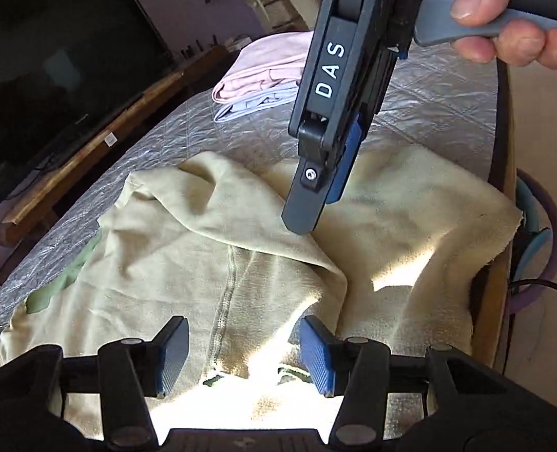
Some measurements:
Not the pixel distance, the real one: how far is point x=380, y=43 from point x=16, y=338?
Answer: 42.5 cm.
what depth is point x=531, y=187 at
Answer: 52.1 cm.
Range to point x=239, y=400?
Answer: 18.4 cm.
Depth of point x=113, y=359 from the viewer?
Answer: 8.8 cm.
